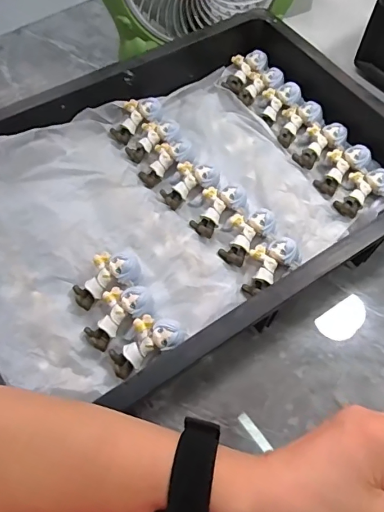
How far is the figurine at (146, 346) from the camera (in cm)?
36.4
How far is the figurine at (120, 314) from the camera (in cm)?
38.0
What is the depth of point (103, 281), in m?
0.38
